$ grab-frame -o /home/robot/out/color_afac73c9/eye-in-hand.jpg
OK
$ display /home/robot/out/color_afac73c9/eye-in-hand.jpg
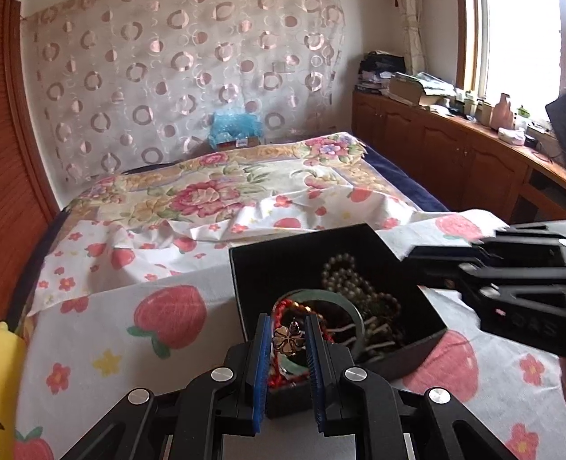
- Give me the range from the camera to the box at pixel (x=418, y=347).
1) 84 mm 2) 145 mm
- 2
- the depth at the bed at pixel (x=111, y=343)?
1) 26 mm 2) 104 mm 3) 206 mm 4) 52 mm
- 3
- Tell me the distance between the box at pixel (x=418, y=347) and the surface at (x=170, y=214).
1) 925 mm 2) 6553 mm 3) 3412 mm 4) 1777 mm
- 1
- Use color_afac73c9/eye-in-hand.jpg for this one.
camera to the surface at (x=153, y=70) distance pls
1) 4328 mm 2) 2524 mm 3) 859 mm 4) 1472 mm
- 4
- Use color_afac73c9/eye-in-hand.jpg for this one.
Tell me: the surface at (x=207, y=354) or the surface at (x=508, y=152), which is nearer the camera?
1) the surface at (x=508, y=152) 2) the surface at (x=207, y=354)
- 2
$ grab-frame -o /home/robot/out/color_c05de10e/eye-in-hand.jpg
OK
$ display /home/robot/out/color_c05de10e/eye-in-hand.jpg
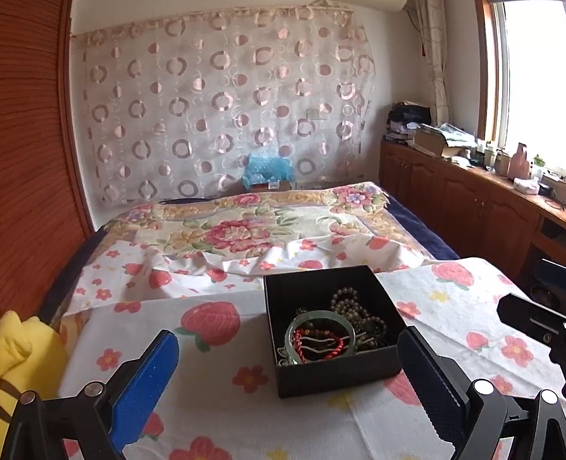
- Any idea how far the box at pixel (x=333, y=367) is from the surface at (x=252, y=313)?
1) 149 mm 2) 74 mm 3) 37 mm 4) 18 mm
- 1
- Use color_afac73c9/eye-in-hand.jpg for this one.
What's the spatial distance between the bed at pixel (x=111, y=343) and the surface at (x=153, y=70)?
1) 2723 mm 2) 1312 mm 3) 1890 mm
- 3
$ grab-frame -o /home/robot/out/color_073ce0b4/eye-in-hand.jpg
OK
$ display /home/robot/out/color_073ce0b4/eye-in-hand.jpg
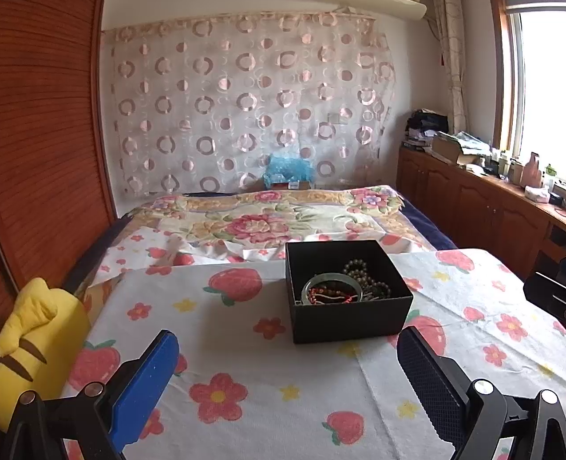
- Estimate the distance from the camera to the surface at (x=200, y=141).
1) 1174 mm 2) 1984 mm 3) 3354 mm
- 2
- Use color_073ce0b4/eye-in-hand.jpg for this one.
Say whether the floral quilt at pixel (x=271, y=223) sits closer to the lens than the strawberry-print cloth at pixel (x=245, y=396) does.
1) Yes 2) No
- 2
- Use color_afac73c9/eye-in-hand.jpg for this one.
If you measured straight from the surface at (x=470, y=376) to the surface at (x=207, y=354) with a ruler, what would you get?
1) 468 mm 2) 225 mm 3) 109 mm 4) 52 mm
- 2
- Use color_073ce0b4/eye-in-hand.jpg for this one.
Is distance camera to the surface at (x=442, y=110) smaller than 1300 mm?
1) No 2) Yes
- 1
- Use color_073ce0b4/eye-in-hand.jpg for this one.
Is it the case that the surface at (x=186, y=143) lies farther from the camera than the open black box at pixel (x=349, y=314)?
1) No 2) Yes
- 2
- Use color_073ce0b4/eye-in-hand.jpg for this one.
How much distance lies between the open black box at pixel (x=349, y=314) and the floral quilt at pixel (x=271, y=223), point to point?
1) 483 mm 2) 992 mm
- 2
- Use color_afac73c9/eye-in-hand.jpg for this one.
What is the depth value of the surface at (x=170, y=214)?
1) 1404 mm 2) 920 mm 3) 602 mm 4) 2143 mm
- 2
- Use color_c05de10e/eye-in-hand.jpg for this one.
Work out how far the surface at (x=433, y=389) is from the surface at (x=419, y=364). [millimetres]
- 14 mm
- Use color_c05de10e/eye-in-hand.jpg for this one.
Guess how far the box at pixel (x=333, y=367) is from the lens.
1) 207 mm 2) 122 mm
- 1
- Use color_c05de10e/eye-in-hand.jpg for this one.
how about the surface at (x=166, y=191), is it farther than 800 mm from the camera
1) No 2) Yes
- 2
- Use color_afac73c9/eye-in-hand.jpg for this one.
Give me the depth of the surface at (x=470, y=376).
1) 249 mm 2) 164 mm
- 2
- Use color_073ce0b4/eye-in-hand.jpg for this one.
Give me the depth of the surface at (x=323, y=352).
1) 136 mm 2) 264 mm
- 2
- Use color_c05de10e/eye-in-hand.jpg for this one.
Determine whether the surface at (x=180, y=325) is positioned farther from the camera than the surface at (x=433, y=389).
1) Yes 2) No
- 1
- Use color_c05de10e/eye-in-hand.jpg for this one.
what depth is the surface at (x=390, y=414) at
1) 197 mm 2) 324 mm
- 1
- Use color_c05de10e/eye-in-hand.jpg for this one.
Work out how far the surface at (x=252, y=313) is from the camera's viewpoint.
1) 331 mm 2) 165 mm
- 1
